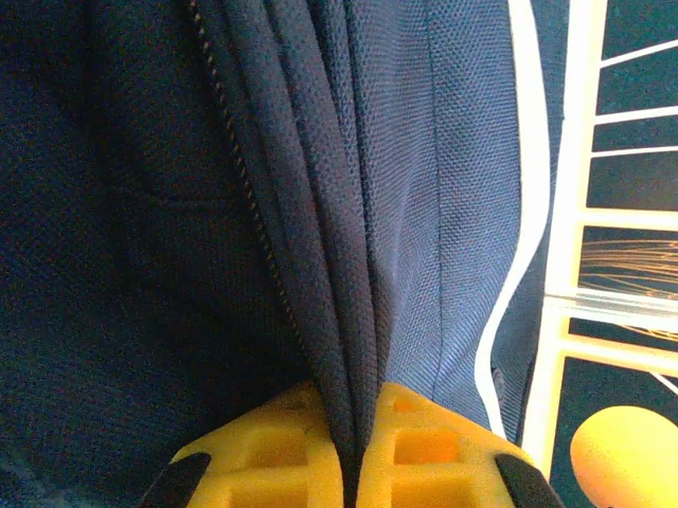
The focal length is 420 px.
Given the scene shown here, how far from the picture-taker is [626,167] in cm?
49.3

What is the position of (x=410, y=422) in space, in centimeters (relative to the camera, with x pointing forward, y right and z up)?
(7.3, 1.3, -2.9)

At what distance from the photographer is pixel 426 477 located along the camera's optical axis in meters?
0.058

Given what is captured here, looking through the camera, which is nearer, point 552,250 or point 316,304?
point 316,304

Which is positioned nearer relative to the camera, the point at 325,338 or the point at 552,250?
the point at 325,338

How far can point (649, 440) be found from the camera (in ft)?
2.163

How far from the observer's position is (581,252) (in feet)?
2.199

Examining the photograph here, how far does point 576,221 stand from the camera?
608 millimetres

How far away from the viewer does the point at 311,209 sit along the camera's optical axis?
0.062m

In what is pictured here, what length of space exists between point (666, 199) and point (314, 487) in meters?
0.629

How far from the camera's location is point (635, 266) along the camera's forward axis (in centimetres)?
65.6

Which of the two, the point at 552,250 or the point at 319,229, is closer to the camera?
the point at 319,229

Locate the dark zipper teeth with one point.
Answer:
(249, 189)

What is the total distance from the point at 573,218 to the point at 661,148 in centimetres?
16.0

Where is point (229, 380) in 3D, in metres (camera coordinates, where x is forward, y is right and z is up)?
(0.086, -0.022, -0.025)

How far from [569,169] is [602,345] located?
0.399m

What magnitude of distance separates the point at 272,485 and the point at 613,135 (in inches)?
21.17

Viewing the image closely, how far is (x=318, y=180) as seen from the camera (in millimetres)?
61
